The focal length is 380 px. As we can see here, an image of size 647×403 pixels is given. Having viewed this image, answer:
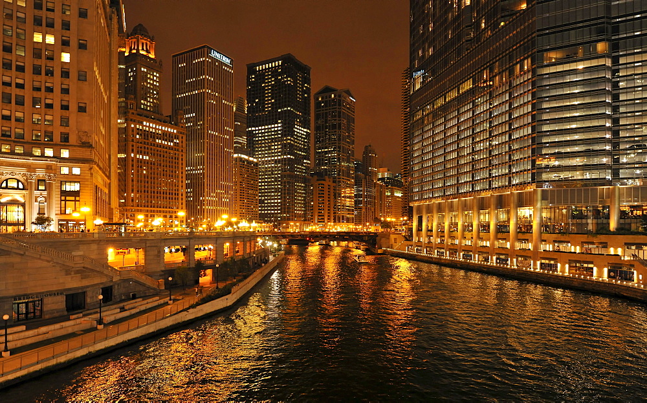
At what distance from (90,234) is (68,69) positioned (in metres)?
39.2

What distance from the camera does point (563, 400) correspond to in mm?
29078

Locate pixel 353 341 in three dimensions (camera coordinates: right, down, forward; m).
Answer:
(3.38, 15.68, 42.19)

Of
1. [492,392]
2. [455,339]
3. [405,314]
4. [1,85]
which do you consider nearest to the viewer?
[492,392]

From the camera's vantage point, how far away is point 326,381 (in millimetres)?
32031

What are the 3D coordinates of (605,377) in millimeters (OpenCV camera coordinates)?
(24806, 15457, 33031)

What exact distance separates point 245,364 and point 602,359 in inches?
1360

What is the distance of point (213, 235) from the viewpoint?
72.4 metres

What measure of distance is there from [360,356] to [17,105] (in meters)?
73.4

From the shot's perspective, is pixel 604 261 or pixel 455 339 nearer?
pixel 455 339

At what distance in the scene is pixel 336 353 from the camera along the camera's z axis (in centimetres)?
3825

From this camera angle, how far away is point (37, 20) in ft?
226

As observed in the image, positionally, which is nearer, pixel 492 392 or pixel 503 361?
pixel 492 392

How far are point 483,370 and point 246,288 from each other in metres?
40.4

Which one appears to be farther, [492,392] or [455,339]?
[455,339]

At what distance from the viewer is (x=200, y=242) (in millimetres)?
68562

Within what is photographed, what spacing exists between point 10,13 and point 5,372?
226ft

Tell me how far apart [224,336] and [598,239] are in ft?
259

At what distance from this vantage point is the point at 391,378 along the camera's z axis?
107 ft

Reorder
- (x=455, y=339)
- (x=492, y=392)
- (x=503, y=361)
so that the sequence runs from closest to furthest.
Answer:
(x=492, y=392)
(x=503, y=361)
(x=455, y=339)

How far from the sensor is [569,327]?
47.0 meters

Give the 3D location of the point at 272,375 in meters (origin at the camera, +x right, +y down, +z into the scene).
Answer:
(-4.48, 15.16, 32.75)

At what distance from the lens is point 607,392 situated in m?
30.3
